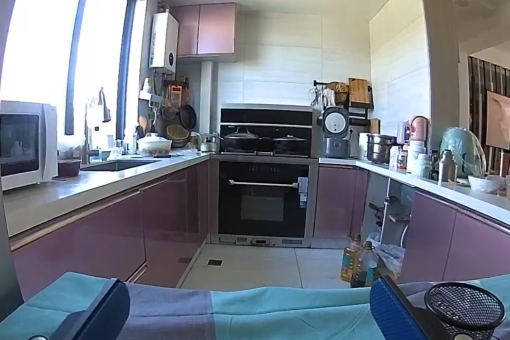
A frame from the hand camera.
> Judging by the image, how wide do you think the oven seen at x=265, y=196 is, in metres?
0.83 metres
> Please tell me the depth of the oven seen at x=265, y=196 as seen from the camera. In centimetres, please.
249 centimetres
